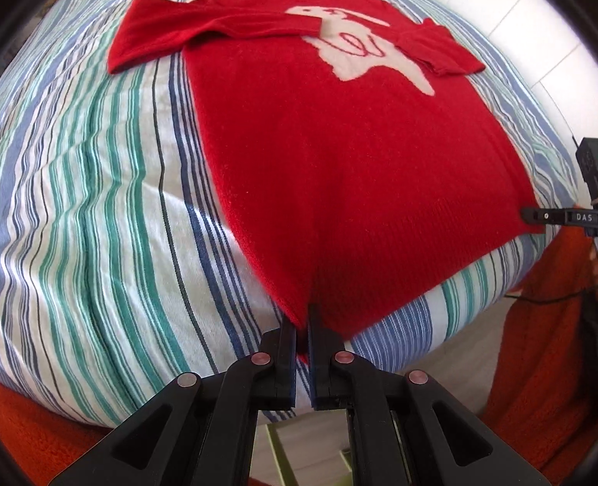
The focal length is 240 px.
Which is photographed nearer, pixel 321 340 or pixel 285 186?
pixel 321 340

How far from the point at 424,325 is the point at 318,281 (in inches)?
2.84

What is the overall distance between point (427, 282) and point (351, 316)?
0.05m

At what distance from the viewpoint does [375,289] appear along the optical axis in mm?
121

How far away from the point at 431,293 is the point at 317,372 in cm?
9.5

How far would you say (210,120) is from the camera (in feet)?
0.43

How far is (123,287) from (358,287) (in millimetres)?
122

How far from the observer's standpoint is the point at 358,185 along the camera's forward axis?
135mm

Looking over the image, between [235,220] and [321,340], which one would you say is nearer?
[321,340]

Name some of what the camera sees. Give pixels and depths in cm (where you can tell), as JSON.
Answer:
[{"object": "white tiled wall", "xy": [533, 40]}, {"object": "striped bed cover", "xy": [89, 187]}, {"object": "orange-red fuzzy blanket", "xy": [541, 342]}, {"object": "white animal design", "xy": [359, 52], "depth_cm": 17.6}, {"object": "small red sweater", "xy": [340, 156], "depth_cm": 14.0}]

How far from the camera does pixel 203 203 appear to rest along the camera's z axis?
11.8 centimetres

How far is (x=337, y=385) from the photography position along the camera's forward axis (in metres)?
0.07

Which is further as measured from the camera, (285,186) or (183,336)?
(285,186)

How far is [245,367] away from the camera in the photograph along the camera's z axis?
0.230ft

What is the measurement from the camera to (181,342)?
9.8cm

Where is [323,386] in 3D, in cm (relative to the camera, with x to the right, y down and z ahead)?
(0.8, 4.4, 6.5)

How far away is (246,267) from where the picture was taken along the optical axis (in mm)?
112

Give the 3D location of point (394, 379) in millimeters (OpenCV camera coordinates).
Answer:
(32, 46, 67)
